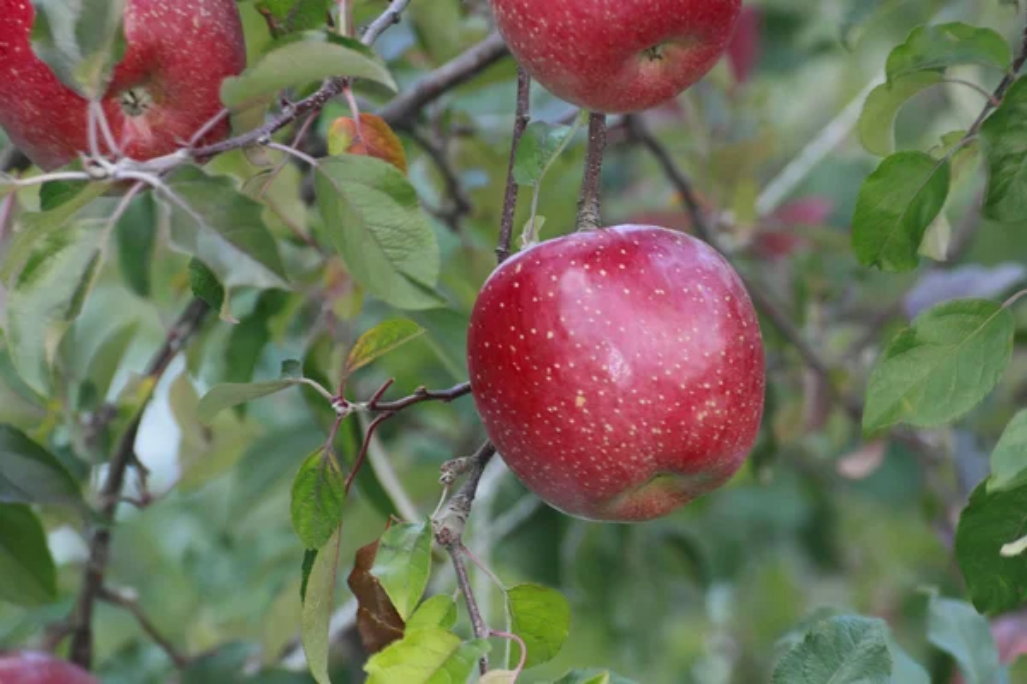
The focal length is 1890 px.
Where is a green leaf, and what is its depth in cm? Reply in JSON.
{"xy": [303, 67], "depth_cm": 49.9}
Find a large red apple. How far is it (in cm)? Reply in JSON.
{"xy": [618, 370], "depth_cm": 54.4}
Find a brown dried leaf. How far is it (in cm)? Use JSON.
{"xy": [373, 604], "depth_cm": 56.8}
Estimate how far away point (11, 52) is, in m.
0.561
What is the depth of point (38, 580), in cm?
67.7
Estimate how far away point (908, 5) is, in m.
0.735
